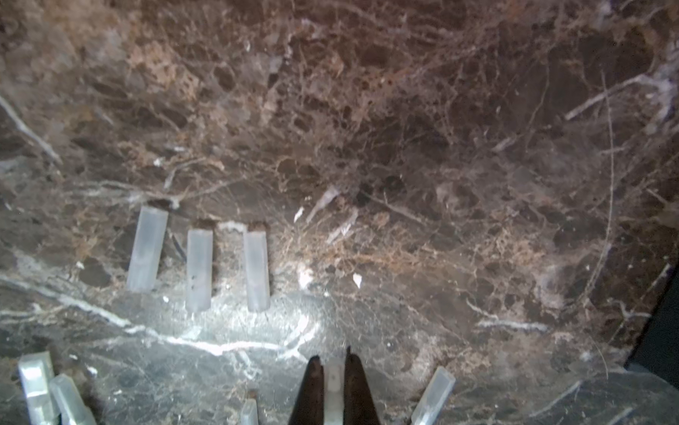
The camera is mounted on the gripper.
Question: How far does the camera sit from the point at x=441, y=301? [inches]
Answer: Its depth is about 6.2 in.

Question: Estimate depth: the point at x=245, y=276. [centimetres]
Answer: The point at x=245, y=276 sits about 13.5 cm away.

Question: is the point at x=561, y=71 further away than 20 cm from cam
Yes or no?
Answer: No

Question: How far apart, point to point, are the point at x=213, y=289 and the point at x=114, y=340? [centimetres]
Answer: I'd say 6.8 cm.

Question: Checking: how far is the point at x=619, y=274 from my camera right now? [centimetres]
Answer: The depth is 16.5 cm.

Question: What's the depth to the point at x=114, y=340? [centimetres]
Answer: It's roughly 14.3 cm from the lens.

